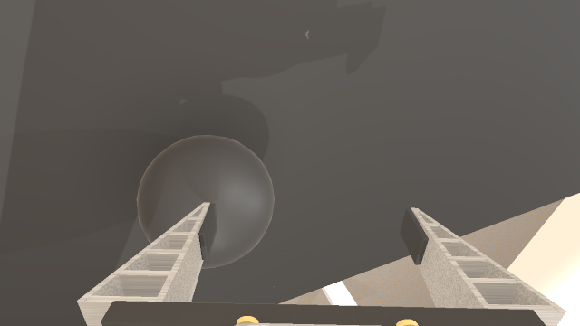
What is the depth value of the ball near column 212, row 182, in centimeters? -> It's about 12.7 cm away.
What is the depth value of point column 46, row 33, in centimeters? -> It's about 12.0 cm away.
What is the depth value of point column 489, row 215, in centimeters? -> It's about 42.9 cm away.
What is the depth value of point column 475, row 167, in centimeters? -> It's about 33.0 cm away.
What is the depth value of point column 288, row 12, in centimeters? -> It's about 15.4 cm away.
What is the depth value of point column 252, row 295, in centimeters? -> It's about 28.8 cm away.
